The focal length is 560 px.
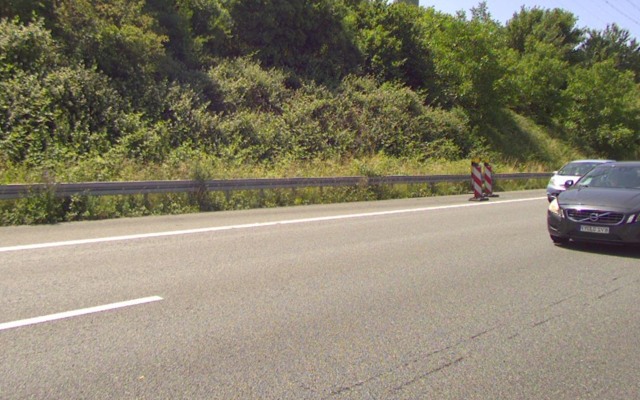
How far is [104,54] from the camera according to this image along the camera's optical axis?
745 inches

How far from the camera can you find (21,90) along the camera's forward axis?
1560 centimetres

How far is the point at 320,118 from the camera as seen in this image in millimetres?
25972

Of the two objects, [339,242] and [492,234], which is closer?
[339,242]

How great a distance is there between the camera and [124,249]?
27.6 ft

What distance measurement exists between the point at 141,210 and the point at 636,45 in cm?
7452

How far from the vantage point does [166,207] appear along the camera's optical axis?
1417cm

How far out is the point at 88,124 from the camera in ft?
55.8

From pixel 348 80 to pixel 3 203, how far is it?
2211cm

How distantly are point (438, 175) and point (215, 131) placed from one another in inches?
373

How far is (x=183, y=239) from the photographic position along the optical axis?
31.8 feet

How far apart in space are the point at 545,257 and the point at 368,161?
53.0 ft

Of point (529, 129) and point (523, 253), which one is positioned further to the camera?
point (529, 129)

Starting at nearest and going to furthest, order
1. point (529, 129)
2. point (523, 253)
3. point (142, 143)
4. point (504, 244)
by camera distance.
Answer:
1. point (523, 253)
2. point (504, 244)
3. point (142, 143)
4. point (529, 129)

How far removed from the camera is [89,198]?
12.2 metres

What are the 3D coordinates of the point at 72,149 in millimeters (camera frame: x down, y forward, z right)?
(-1390, 15662, -7227)

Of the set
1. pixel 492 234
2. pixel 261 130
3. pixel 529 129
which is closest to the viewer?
pixel 492 234

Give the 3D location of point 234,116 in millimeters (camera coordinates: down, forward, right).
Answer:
(-3130, 21708, -3348)

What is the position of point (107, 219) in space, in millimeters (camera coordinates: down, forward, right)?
(430, 12249, -4762)

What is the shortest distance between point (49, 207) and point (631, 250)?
10.8 m

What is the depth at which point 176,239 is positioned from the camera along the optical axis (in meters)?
9.61

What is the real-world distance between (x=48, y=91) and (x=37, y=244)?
29.9ft

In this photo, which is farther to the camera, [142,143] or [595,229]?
[142,143]
